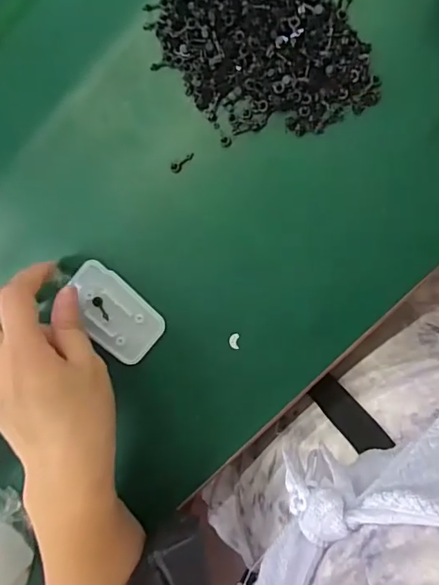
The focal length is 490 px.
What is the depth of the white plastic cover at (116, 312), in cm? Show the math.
Edge pixels: (73, 275), (150, 349)
Physical size ≈ 7.2 cm
Size in pixels = √((150 − 73)² + (349 − 275)²) = 107 px
Distance = focal length × physical size ÷ size in pixels = 490 × 7.2 ÷ 107 = 33.0 cm
